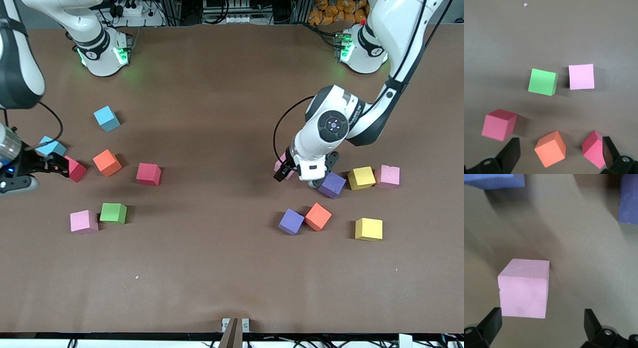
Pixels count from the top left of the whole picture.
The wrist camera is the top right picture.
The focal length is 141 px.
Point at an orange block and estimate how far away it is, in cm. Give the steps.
Position in the image: (550, 148)
Endpoints: (538, 156), (564, 142)
Size in the image = sqrt((564 - 538)**2 + (156 - 142)**2) = 30 px
Physical size ~ 8.1 cm
Depth = focal length * physical size / size in the image = 141 * 8.1 / 30 = 38.1 cm
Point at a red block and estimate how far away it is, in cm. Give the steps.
Position in the image: (595, 149)
Endpoints: (591, 133), (594, 164)
Size in the image = sqrt((594 - 591)**2 + (164 - 133)**2) = 31 px
Physical size ~ 8.3 cm
Depth = focal length * physical size / size in the image = 141 * 8.3 / 31 = 37.8 cm
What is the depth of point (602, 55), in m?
0.396
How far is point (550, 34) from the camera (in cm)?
39.6
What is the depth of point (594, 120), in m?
0.414
